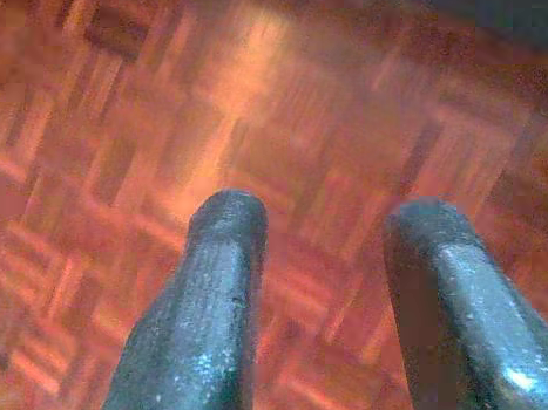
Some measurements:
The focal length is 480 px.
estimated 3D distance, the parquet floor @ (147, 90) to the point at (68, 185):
24 centimetres
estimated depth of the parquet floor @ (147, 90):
84 centimetres
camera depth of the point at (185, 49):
81 centimetres
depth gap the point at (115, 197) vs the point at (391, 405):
15 centimetres
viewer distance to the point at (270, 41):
76 centimetres
